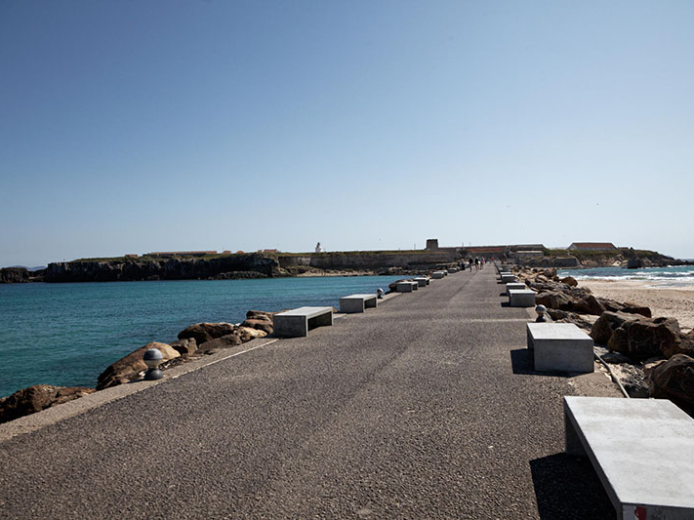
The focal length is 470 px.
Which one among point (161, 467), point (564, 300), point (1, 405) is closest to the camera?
point (161, 467)

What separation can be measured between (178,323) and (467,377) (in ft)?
77.8

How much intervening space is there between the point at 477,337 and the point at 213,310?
2793 cm

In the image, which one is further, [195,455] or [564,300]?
[564,300]

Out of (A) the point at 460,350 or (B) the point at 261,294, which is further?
(B) the point at 261,294

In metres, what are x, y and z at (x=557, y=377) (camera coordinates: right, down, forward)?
(2.94, 1.64, 6.52)

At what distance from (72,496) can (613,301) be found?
19.7m

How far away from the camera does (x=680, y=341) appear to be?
302 inches

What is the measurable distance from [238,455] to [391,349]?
5009 millimetres

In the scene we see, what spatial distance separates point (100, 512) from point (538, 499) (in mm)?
3129

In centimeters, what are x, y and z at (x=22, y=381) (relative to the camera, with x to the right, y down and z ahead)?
(-988, 373, 1425)

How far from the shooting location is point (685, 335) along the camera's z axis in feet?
26.6

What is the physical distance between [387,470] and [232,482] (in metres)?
1.24

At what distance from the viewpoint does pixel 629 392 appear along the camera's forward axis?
6174 millimetres

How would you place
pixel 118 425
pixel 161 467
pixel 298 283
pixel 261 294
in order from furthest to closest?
pixel 298 283, pixel 261 294, pixel 118 425, pixel 161 467

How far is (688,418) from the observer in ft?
12.1

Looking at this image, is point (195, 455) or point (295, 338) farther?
point (295, 338)

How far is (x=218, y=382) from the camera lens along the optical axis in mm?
6856

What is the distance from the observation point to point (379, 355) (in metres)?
8.37

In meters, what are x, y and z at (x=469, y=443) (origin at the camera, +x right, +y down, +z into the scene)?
(1.13, 1.69, 4.31)

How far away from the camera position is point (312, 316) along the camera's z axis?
37.5 ft

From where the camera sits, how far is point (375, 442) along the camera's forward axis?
440cm

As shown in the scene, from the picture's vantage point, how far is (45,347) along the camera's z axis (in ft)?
69.2
